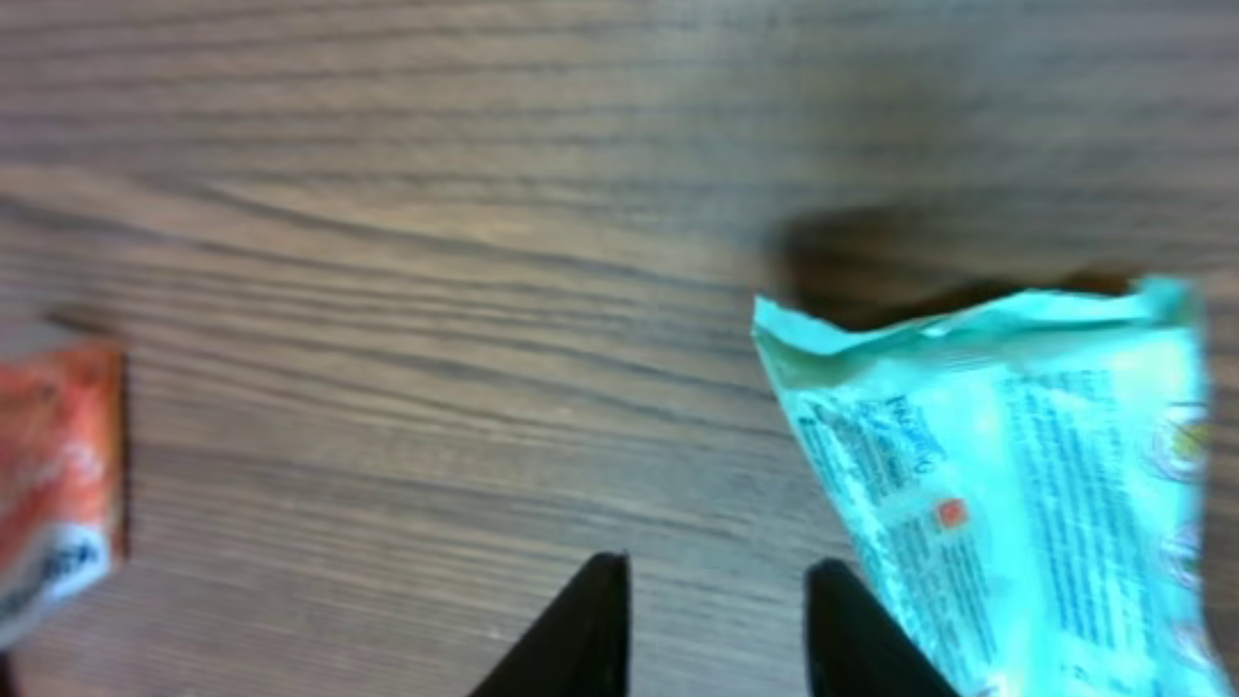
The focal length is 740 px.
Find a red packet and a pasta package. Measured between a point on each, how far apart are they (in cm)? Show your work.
Red packet: at (58, 362), depth ≈ 17.9 cm
Pasta package: at (1089, 654), depth ≈ 15.0 cm
Offset across the image ≈ 24.4 cm
Depth offset = 17.9 - 15.0 = 2.9 cm
Total distance = sqrt(offset across the image^2 + depth offset^2) = sqrt(24.4^2 + 2.9^2) = 24.6 cm
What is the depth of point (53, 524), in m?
0.191
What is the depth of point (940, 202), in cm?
14.9
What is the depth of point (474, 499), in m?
0.189
